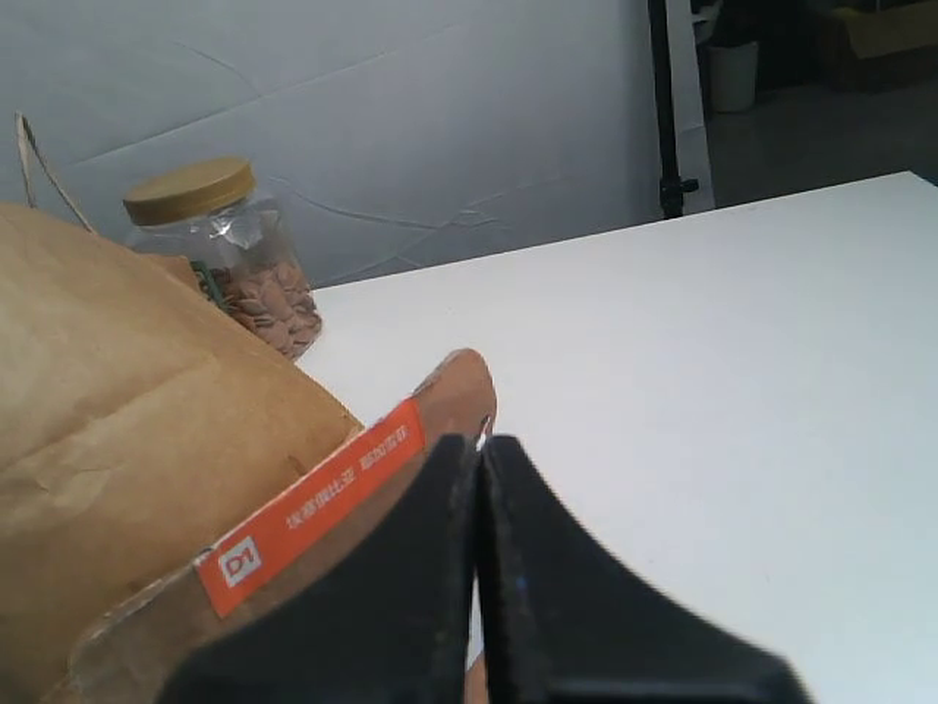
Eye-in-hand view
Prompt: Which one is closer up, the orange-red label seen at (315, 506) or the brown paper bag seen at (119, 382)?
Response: the orange-red label

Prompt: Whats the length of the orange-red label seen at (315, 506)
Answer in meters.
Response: about 0.071 metres

